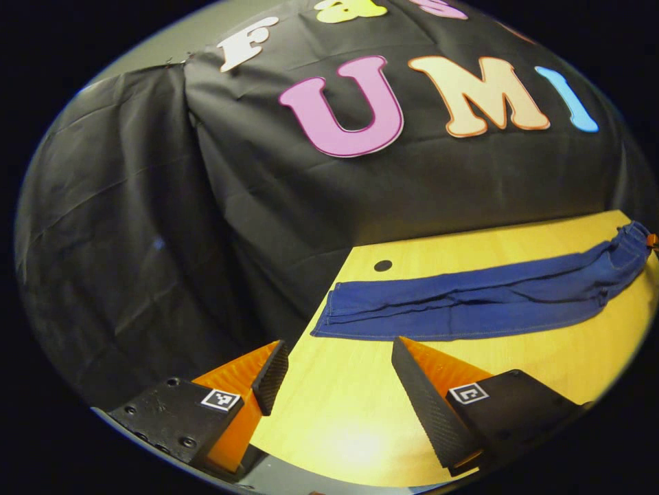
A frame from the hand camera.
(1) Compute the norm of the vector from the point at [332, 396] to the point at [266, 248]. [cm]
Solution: 62.6
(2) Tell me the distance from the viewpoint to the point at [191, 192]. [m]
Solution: 0.637
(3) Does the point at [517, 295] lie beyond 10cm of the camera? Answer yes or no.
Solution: Yes.
